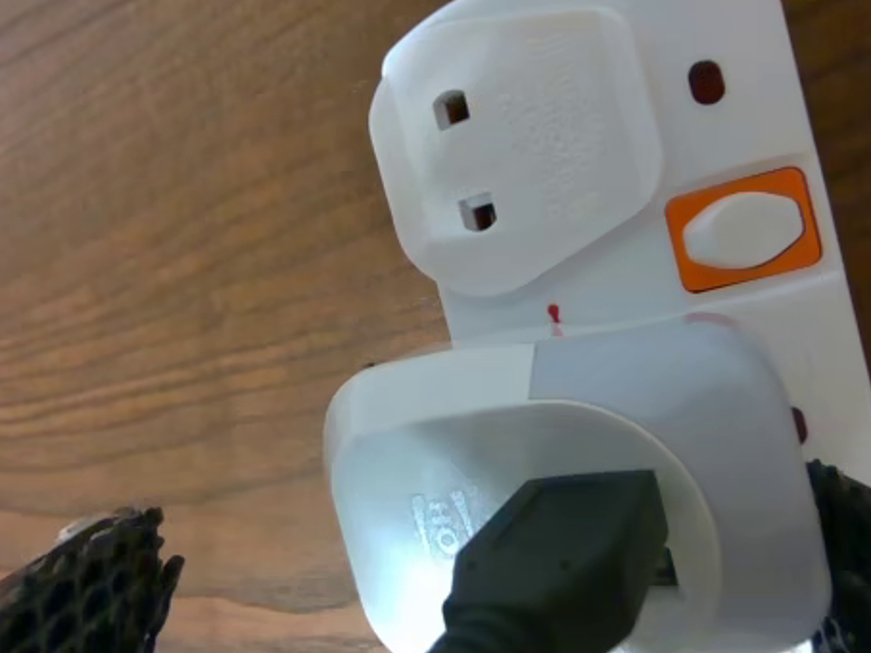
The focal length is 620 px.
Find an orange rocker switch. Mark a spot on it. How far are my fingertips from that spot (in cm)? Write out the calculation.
Where the fingertips would meet: pixel (443, 542), depth ≈ 9.5 cm
Orange rocker switch: pixel (743, 227), depth ≈ 9.5 cm
Forward = object depth − fingertip depth = 9.5 − 9.5 = 0.0 cm
Right of the fingertips ≈ 4.6 cm
Down from the fingertips ≈ -4.8 cm
Total distance = √(forward² + right² + down²) = √(0.0² + 4.6² + (-4.8)²) = 6.6 cm
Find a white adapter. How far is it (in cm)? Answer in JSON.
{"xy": [597, 154], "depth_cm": 9.8}
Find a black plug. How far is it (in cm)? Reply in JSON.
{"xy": [559, 563], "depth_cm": 5.3}
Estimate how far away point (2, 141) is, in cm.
20.1
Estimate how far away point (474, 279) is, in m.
0.110
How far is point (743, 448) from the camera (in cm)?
7.1
